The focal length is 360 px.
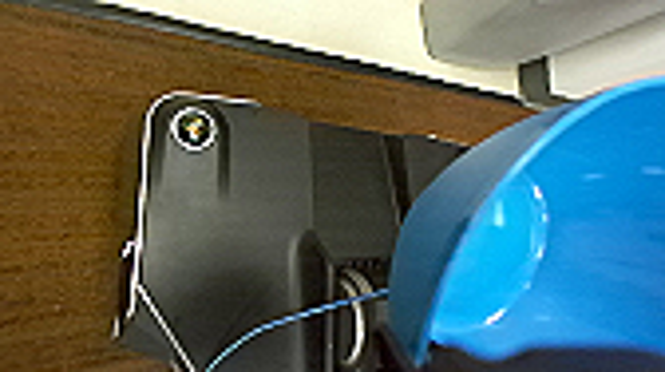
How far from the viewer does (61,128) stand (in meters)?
0.625

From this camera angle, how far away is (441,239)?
16.2 centimetres

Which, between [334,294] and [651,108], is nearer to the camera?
[651,108]

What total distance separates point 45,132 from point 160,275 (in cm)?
40.4

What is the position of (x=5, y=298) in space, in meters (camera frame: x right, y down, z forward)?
(-0.499, 0.173, 0.547)

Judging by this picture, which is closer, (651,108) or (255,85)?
(651,108)

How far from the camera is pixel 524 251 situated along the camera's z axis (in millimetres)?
192

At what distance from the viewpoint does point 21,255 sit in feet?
1.873

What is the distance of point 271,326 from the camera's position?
0.449 meters

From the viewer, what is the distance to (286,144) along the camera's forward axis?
0.540 meters

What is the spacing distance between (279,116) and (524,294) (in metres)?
0.425

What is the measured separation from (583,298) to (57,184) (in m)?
0.725

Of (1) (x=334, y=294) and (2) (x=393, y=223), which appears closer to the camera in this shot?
(1) (x=334, y=294)

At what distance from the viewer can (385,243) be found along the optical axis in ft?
2.019

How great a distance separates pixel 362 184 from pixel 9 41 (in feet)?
2.152

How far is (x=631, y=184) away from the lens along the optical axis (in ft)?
0.553

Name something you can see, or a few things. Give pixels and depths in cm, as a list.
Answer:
- blue bowl [560, 223]: 19.5 cm

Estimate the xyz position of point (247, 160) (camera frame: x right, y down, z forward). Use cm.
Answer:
(-12.0, -3.6, 50.6)
